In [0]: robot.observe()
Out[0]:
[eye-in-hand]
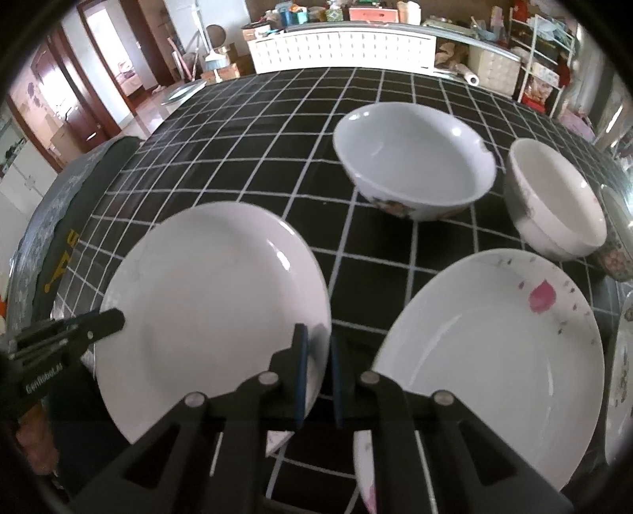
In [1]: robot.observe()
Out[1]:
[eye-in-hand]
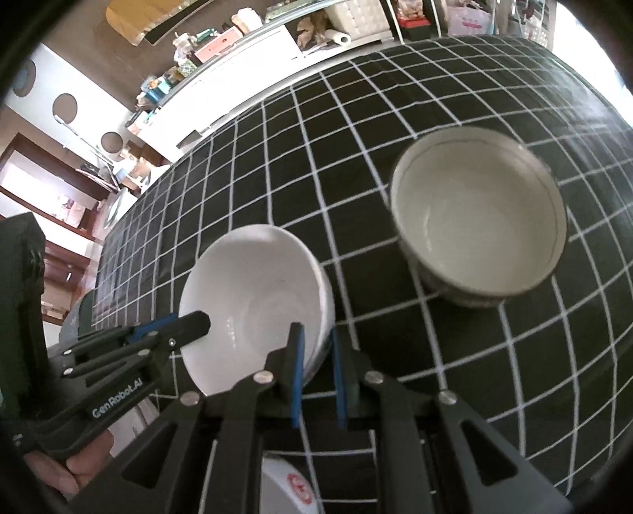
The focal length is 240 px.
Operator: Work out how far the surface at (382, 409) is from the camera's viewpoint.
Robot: Approximately 2.5 inches.
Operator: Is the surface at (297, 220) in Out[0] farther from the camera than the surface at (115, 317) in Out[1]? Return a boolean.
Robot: False
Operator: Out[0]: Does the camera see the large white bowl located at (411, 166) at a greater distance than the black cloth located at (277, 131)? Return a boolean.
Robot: False
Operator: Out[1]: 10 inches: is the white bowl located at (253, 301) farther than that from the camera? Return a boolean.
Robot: False
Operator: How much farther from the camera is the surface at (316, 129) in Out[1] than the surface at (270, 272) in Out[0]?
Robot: 3.7 inches.
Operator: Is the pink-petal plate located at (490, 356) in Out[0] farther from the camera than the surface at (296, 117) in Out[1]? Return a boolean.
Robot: False
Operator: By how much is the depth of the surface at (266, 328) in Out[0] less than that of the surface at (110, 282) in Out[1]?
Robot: 9.0 inches.
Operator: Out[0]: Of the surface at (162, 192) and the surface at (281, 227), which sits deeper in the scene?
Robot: The surface at (162, 192).
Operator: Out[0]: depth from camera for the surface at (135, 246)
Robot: Approximately 6.2 inches.
